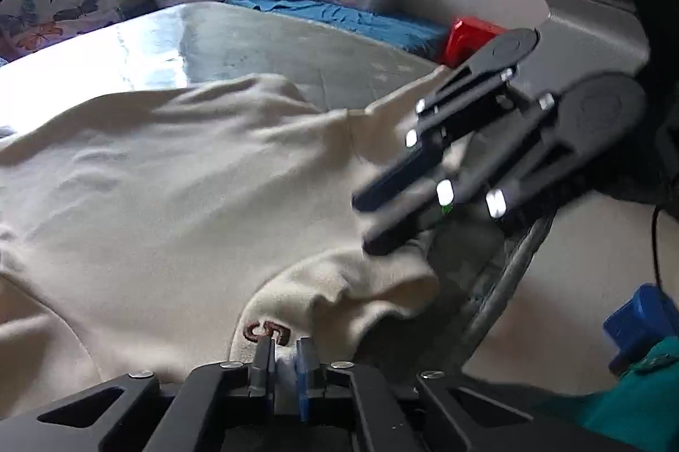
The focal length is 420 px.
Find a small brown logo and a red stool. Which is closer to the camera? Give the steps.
Small brown logo: at (267, 328), depth ≈ 17.1 cm
Red stool: at (471, 33), depth ≈ 146.1 cm
Depths: 17.1 < 146.1
Answer: small brown logo
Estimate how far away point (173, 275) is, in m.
0.21
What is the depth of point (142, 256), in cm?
22.3
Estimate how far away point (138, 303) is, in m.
0.20
